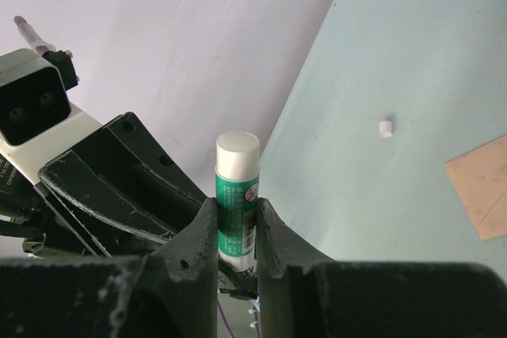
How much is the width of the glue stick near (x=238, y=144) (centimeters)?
I'd estimate 1.7 centimeters.

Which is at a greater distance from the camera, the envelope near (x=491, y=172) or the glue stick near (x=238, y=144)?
It would be the envelope.

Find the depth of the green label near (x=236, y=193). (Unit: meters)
The depth is 0.123 meters.

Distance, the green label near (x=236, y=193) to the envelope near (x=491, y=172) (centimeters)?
About 39.6 centimeters apart.

